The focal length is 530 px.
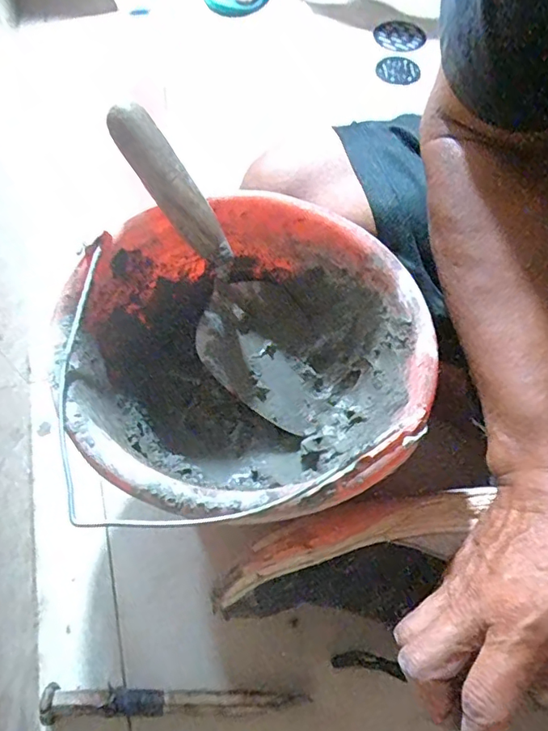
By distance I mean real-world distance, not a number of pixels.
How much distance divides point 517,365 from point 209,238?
220 mm

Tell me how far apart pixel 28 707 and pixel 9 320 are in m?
0.300

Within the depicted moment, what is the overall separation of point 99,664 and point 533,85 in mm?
473

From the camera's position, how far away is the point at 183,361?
0.433 meters

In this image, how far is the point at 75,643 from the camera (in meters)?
0.388

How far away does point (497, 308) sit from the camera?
0.329m

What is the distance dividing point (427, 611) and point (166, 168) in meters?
0.321

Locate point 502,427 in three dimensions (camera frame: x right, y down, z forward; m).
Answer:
(0.142, 0.038, 0.326)

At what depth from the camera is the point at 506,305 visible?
327 millimetres

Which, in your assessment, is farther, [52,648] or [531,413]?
[52,648]

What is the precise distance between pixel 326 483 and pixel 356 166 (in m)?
0.253

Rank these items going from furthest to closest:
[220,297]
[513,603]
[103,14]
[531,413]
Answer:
1. [103,14]
2. [220,297]
3. [531,413]
4. [513,603]

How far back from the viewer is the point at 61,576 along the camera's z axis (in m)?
0.417

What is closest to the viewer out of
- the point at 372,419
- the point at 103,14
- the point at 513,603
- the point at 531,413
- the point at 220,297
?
the point at 513,603

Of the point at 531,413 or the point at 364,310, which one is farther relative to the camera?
the point at 364,310

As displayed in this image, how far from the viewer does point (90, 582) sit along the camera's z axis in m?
0.413

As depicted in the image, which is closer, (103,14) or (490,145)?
(490,145)

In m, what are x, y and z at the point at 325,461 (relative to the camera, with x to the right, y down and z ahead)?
(0.039, 0.073, 0.398)

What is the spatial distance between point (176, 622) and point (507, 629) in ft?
0.809

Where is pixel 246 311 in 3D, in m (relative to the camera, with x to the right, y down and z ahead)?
(-0.022, -0.044, 0.428)

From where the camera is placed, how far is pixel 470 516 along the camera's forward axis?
14.18 inches

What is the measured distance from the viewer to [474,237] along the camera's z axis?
0.336 meters

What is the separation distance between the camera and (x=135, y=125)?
13.44 inches
